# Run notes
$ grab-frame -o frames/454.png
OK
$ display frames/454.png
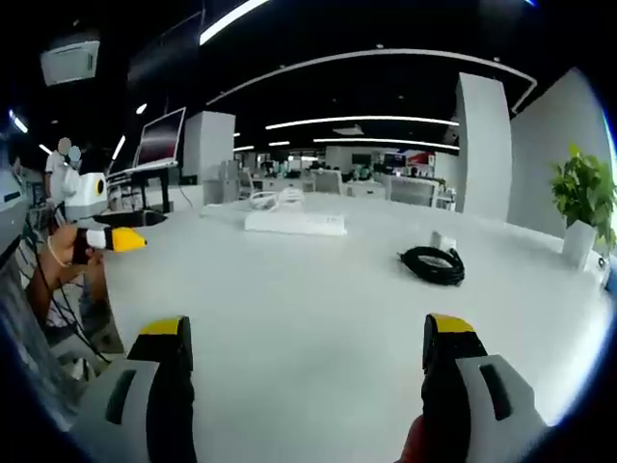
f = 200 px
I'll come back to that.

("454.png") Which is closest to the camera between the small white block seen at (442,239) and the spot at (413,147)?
the small white block seen at (442,239)

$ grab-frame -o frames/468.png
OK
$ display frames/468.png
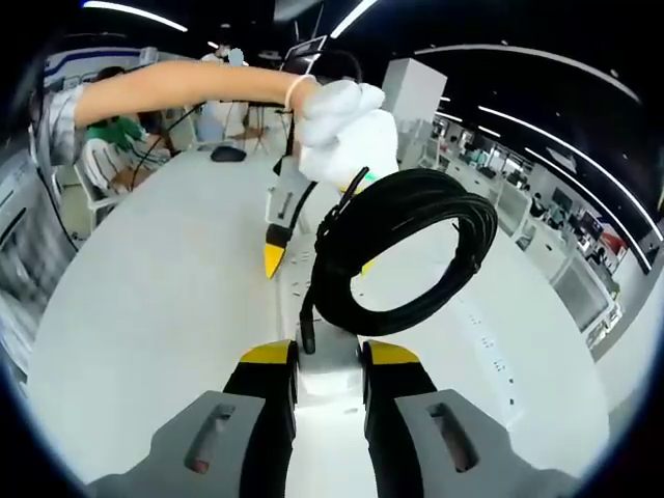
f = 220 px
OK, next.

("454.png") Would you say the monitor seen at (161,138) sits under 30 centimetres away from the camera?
no

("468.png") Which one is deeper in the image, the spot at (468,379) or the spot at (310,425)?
the spot at (468,379)

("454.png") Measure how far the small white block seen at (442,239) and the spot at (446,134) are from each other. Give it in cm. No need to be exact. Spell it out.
five hundred ninety-six centimetres

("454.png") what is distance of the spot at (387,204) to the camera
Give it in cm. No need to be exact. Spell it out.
ninety-three centimetres

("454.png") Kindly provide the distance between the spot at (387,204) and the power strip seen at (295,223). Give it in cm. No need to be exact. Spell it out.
sixty-eight centimetres

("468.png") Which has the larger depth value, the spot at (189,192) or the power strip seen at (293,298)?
the spot at (189,192)

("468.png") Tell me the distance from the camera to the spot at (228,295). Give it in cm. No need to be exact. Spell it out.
twenty-two centimetres

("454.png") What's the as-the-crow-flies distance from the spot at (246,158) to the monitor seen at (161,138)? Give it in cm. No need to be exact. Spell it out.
five hundred twenty centimetres

